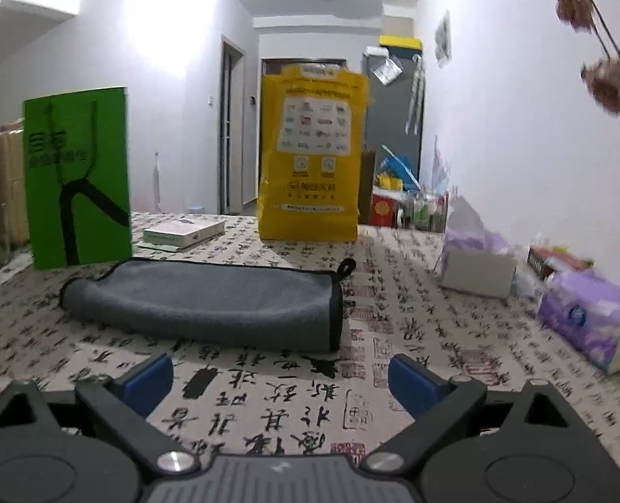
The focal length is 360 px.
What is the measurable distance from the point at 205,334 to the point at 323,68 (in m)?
0.46

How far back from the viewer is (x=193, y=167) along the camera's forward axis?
305.0 cm

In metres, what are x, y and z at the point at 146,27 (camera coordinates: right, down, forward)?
(-1.417, -2.063, 2.496)

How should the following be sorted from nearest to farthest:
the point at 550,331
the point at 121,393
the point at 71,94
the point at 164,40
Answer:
the point at 121,393 < the point at 550,331 < the point at 71,94 < the point at 164,40

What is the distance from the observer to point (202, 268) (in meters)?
0.46

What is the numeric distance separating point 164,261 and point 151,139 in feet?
9.09

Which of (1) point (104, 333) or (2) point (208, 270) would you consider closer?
(1) point (104, 333)

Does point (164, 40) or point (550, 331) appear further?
point (164, 40)

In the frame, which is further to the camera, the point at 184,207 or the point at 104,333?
the point at 184,207

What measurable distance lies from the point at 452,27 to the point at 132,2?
2765mm

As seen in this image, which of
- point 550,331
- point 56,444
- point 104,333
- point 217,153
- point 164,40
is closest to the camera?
point 56,444

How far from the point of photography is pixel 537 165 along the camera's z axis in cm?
92.7

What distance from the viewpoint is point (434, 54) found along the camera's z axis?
2.35 metres

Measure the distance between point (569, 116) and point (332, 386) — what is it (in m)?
0.94

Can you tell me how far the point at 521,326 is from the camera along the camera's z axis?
36.5cm

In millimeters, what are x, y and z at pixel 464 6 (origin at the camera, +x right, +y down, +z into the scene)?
(874, -1359, 1479)

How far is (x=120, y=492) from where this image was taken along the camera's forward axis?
40 millimetres

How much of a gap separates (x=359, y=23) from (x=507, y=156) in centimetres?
394.6

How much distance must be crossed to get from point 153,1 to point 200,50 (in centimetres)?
70.7

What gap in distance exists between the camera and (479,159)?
1.50m

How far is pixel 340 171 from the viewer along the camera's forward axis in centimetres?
60.5

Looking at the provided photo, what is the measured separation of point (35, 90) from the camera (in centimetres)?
268.3

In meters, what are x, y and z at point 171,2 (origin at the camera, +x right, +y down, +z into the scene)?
(-1.176, -2.270, 2.430)
